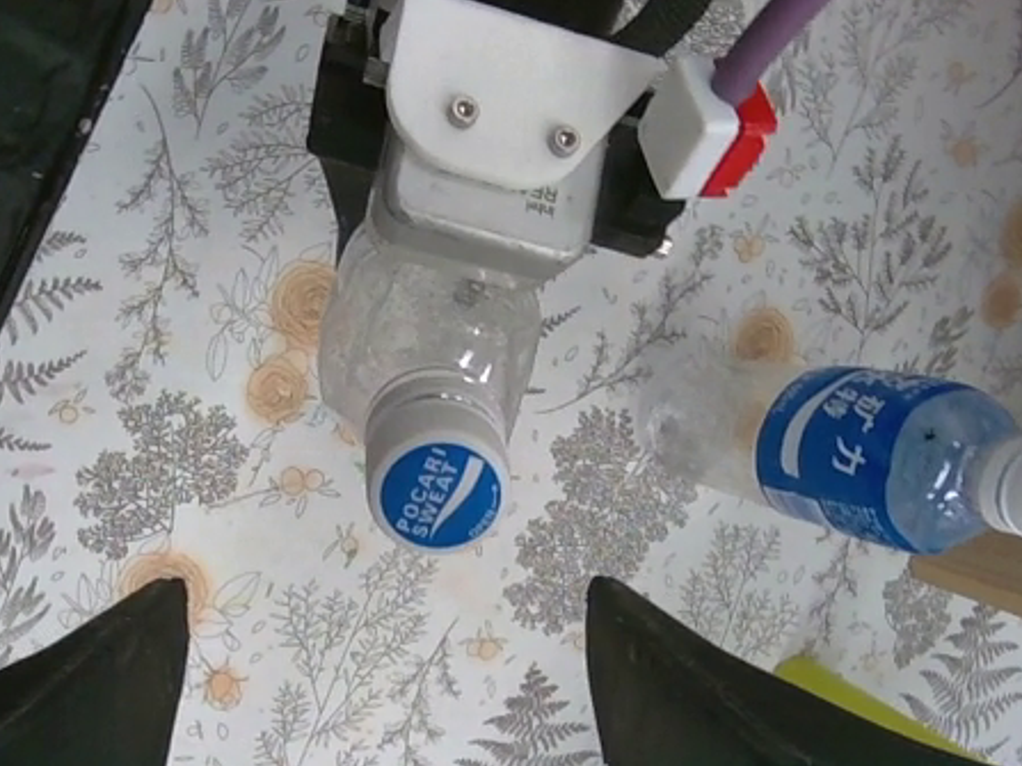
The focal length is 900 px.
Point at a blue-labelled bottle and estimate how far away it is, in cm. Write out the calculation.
Position in the image: (906, 463)
Endpoints: (859, 539), (892, 373)
Size in the image = √((892 - 859)² + (539 - 373)²) = 169 px
Physical size ≈ 6.1 cm
Distance = focal length × physical size / size in the image = 900 × 6.1 / 169 = 32.5 cm
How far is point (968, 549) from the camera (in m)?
0.51
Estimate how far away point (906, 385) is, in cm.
31.4
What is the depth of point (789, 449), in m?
0.35
